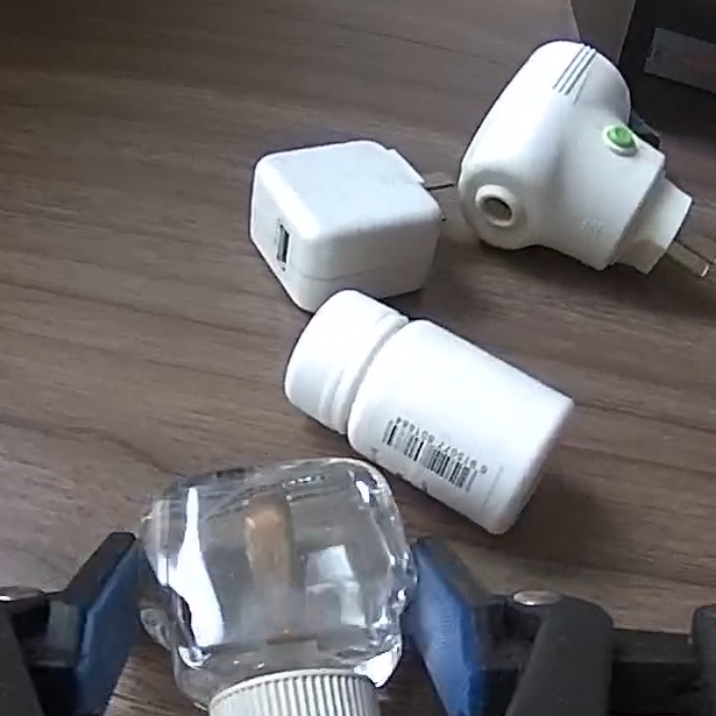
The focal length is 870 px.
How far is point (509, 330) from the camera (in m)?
0.23
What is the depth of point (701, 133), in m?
0.34
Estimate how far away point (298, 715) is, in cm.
11.8
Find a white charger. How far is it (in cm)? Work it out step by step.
Position in the image: (338, 215)
Endpoints: (252, 240), (437, 204)
Apparent span = sqrt((437 - 252)^2 + (240 - 204)^2) = 188 px
Real span ≈ 5.1 cm
Distance from the camera = focal length * real span / apparent span = 870 * 5.1 / 188 = 23.6 cm
